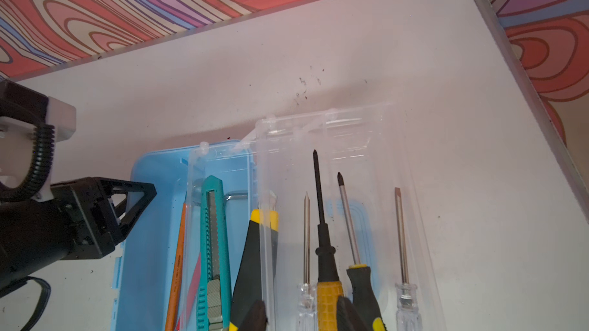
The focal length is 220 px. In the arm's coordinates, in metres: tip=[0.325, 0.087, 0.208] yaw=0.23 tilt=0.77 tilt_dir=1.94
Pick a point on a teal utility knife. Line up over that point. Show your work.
Teal utility knife: at (214, 287)
Going straight down, the gripper lands at: (309, 287)
Offset right in the image ≈ -0.092 m
Offset up in the image ≈ -0.004 m
Image right, in the arm's axes = (cos(yaw), sin(yaw)) = (cos(0.23), sin(0.23)) = (0.974, 0.228)
Image up, in the arm's axes = (-sin(yaw), cos(yaw)) = (-0.228, 0.974)
Move = offset right × image right + offset up × image up = -0.092 × (0.974, 0.228) + (-0.004) × (-0.228, 0.974) = (-0.089, -0.025) m
Goal = tip + move = (0.325, 0.087) + (-0.089, -0.025) = (0.236, 0.062) m
Length of the move = √((-0.089)² + (-0.025)²) = 0.092 m
Lined up before moving (within 0.02 m)? 0.092 ≥ 0.02, so no
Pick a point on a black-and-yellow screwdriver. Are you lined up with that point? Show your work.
Black-and-yellow screwdriver: at (369, 310)
Going straight down, the gripper lands at: (309, 287)
Offset right in the image ≈ 0.043 m
Offset up in the image ≈ -0.014 m
Image right, in the arm's axes = (cos(yaw), sin(yaw)) = (cos(0.23), sin(0.23)) = (0.974, 0.228)
Image up, in the arm's axes = (-sin(yaw), cos(yaw)) = (-0.228, 0.974)
Move = offset right × image right + offset up × image up = 0.043 × (0.974, 0.228) + (-0.014) × (-0.228, 0.974) = (0.045, -0.004) m
Goal = tip + move = (0.325, 0.087) + (0.045, -0.004) = (0.370, 0.083) m
Length of the move = √(0.045² + (-0.004)²) = 0.045 m
Lined up (within 0.02 m)? 0.045 ≥ 0.02, so no
